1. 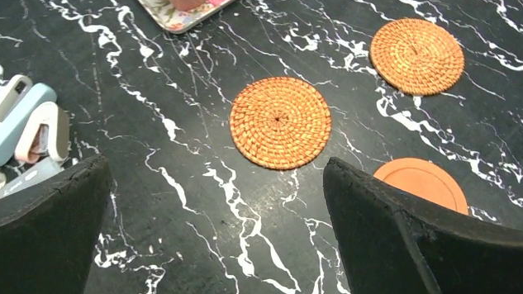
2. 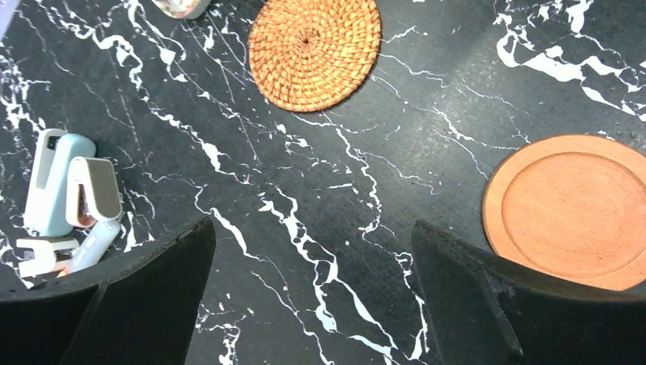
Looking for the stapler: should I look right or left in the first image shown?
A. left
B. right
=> A.
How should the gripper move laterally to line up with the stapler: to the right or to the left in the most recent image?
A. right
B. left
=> B.
